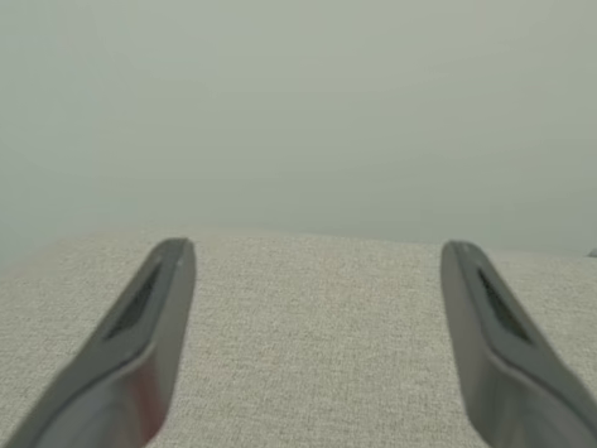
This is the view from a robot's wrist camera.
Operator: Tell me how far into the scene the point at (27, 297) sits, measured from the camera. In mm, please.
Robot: 417mm
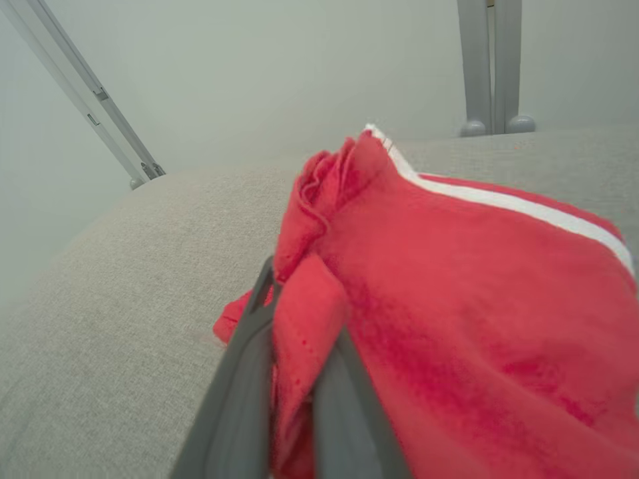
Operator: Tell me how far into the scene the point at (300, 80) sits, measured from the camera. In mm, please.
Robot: 657mm
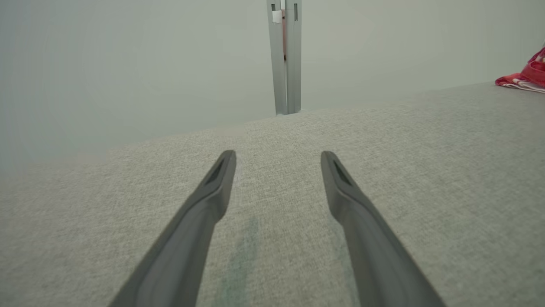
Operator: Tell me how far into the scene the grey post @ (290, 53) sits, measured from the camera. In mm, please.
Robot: 518mm
